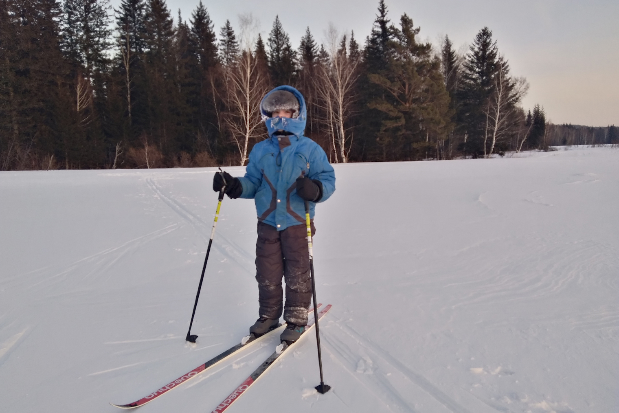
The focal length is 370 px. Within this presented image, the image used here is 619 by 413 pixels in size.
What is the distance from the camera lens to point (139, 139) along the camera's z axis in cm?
2792

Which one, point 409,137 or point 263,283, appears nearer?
point 263,283

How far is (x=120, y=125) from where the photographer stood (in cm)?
2767

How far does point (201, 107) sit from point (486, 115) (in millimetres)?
23139

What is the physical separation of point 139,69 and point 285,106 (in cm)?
3122

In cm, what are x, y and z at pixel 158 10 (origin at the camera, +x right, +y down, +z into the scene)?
(-1216, -1573, 2980)

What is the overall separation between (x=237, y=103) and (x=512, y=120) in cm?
2153

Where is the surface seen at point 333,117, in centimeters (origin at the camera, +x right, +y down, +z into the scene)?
(172, -634, 2628)

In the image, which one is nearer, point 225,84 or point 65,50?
point 225,84

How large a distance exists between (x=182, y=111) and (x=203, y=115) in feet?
6.01

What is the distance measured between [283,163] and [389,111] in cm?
2474

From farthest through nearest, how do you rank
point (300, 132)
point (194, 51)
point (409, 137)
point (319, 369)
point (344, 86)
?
point (194, 51), point (409, 137), point (344, 86), point (300, 132), point (319, 369)

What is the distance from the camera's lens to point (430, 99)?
85.2 feet

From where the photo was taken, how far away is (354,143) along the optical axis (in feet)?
101

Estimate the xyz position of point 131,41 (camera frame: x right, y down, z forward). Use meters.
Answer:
(-14.46, -13.40, 30.09)

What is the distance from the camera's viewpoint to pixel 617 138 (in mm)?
71312

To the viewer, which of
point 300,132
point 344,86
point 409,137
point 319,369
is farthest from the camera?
point 409,137

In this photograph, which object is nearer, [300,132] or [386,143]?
[300,132]

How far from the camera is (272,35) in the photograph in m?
35.2

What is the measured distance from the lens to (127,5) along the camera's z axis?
30203 millimetres

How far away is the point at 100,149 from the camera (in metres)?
26.4

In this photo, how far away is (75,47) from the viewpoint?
92.9ft

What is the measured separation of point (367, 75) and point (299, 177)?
26327 millimetres
